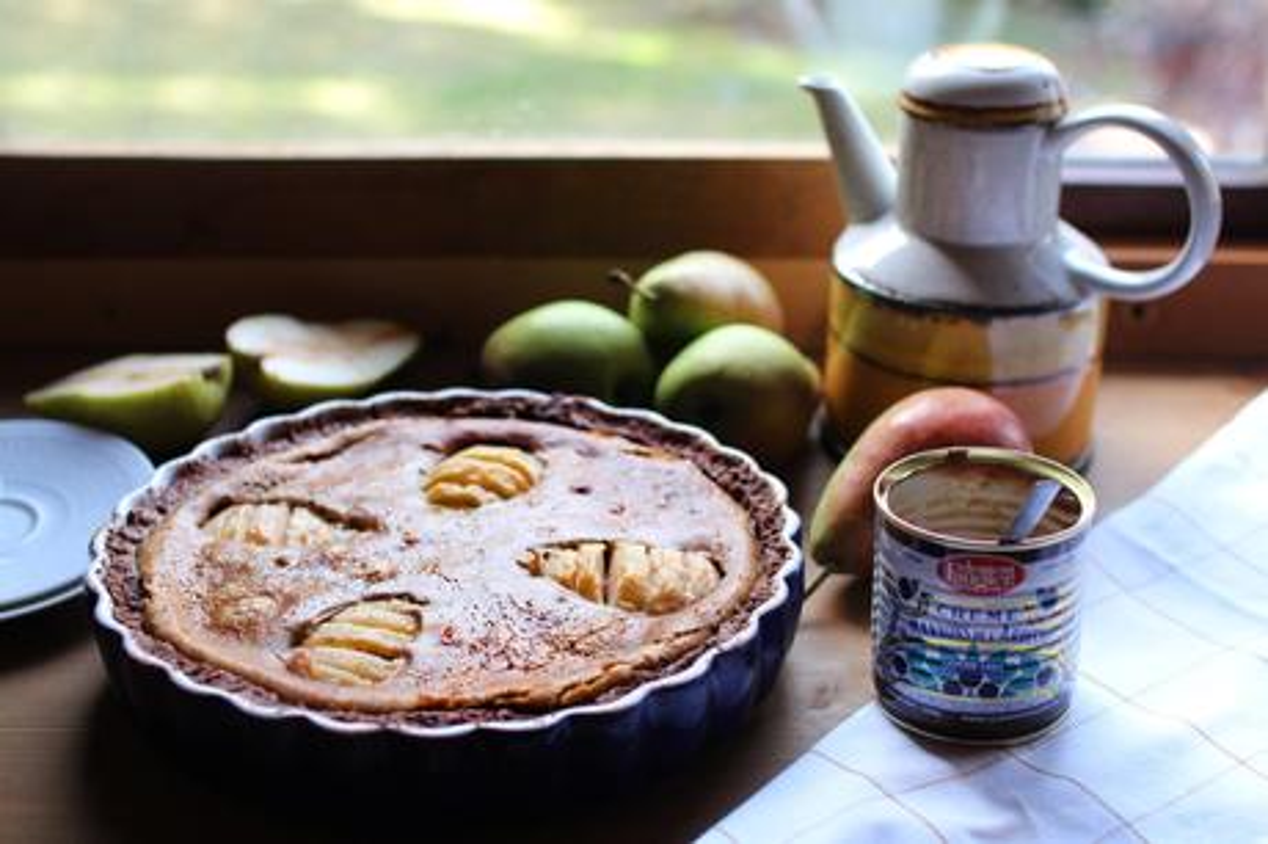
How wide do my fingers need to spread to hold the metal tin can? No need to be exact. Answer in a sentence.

For the metal tin can, the width is 8 cm.

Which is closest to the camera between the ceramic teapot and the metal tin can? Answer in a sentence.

Of the ceramic teapot and the metal tin can, the one in front from the camera's view is the metal tin can.

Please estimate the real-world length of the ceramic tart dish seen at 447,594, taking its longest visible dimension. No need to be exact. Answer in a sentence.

From one end to the other, the ceramic tart dish seen at 447,594 is roughly 28 cm.

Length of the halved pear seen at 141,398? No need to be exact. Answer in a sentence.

The longest visible dimension of the halved pear seen at 141,398 is 9 cm.

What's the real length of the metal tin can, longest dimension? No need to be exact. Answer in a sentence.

Based on the photo, the length of the metal tin can is estimated at 11 cm.

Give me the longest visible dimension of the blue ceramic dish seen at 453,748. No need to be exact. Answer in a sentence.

The overall length of the blue ceramic dish seen at 453,748 works out to 24 cm.

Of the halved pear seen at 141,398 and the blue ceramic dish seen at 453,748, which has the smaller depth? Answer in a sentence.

The nearer to the camera, of the halved pear seen at 141,398 and the blue ceramic dish seen at 453,748, is the blue ceramic dish.

